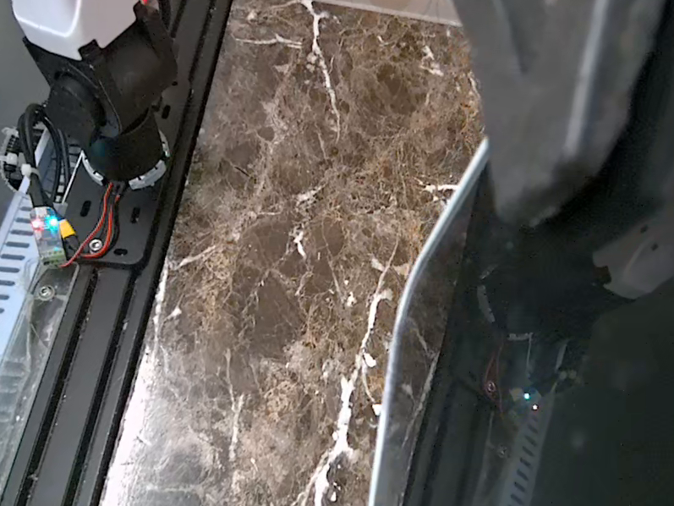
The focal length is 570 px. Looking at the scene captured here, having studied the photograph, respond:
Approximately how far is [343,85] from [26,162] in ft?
0.976

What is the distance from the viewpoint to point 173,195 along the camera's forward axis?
0.528 metres

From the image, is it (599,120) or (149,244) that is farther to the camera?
(149,244)

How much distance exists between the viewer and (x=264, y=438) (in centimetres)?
42.9

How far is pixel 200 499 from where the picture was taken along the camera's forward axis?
0.406 meters

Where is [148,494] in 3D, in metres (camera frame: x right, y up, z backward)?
(-0.130, -0.160, -0.407)

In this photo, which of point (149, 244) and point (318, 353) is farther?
point (149, 244)

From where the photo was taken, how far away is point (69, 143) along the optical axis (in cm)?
50.3

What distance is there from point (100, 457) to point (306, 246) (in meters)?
0.221

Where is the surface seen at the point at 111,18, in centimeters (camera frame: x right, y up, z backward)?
(-14.2, 13.9, -39.6)

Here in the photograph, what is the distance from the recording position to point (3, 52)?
0.593 metres

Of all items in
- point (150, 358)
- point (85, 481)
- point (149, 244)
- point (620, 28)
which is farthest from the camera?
point (149, 244)

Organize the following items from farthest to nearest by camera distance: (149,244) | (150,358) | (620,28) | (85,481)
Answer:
1. (149,244)
2. (150,358)
3. (85,481)
4. (620,28)

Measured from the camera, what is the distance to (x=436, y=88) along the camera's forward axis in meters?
0.619

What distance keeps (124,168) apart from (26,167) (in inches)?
3.39

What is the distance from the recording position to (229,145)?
1.840 ft

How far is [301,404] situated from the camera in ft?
1.450

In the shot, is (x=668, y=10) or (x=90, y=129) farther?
(x=90, y=129)

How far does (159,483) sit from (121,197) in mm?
226

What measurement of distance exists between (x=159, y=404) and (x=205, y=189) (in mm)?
186

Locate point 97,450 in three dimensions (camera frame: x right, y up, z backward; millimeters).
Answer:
(-167, -133, -419)

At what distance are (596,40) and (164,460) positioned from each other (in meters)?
0.425

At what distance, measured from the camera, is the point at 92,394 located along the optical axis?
438 mm
